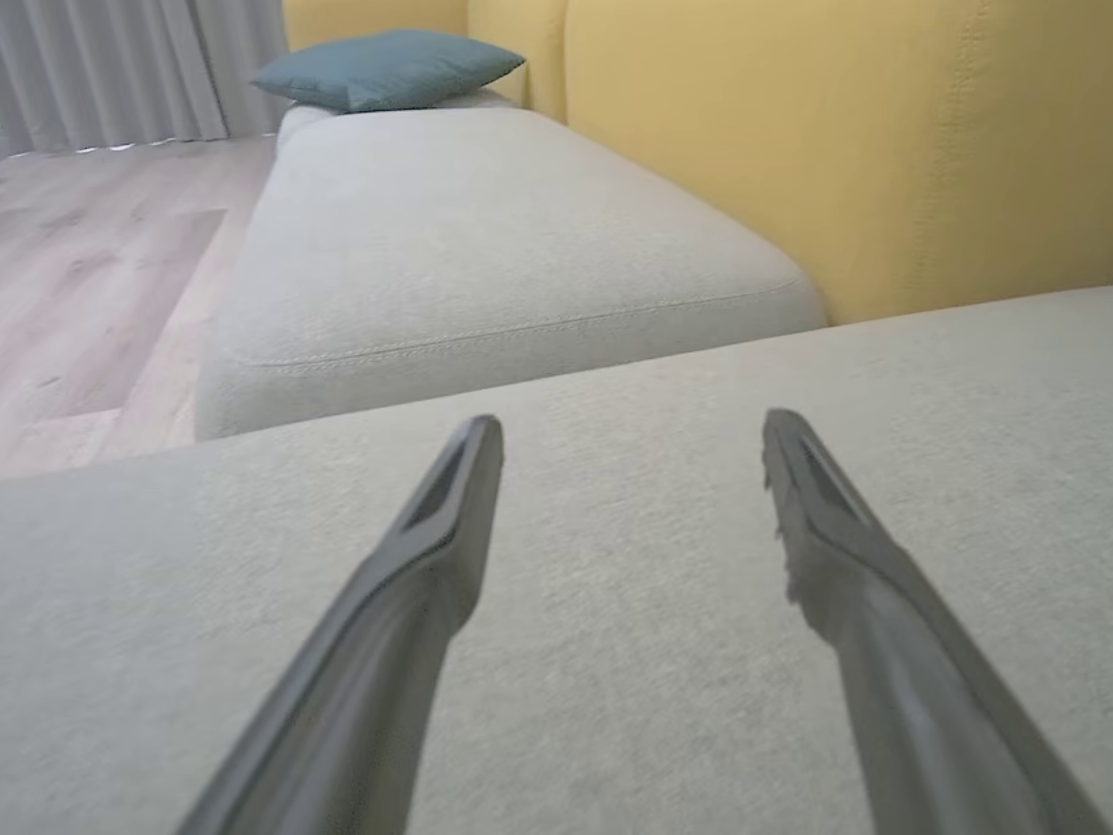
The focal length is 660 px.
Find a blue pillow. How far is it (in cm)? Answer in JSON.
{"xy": [391, 71], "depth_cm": 143.3}
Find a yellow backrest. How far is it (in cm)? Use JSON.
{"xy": [884, 60], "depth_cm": 57.6}
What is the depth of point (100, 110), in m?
2.888
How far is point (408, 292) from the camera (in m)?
0.548
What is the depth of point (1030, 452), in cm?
30.0
